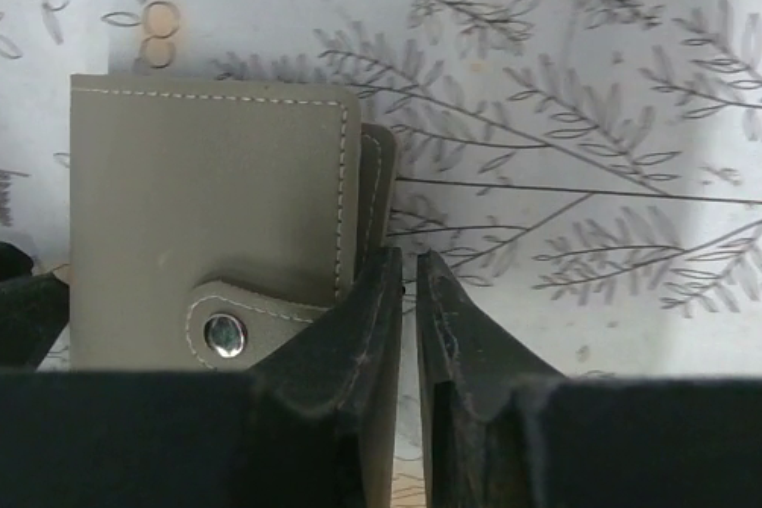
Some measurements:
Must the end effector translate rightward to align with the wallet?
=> no
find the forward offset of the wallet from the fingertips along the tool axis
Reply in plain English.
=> The wallet is 0.8cm ahead.
